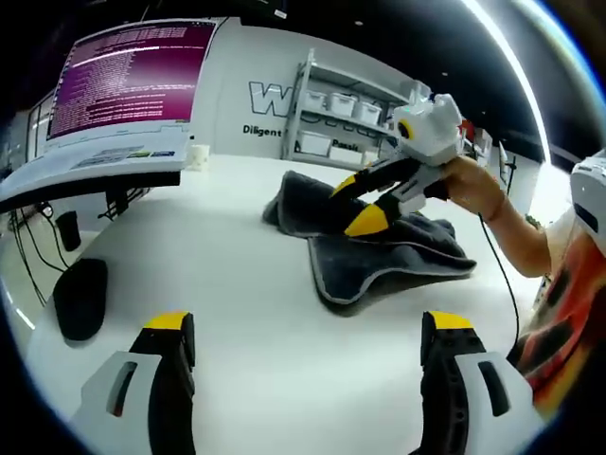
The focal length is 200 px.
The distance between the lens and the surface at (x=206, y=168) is 23.8 in.
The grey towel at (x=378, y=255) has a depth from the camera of 10.6 in.
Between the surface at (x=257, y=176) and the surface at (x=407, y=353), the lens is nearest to the surface at (x=407, y=353).
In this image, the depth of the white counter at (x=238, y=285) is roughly 7.3 in.
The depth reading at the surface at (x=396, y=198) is 8.2 in.
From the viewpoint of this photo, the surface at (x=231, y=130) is 91.4 in away.
